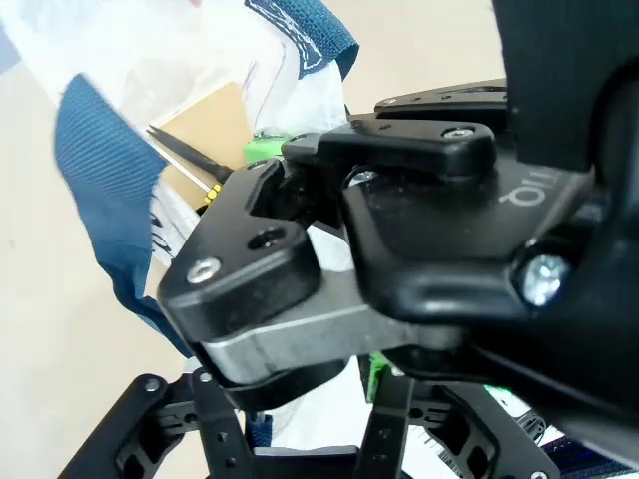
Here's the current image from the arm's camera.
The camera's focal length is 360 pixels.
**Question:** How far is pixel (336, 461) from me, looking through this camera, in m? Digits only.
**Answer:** 0.08

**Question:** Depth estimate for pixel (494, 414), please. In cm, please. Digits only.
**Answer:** 8

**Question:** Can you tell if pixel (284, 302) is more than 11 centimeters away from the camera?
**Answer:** Nope

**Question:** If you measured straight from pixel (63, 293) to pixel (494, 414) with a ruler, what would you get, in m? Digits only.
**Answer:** 0.41

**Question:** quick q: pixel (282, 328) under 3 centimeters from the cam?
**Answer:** Nope

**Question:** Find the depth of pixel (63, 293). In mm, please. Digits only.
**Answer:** 320

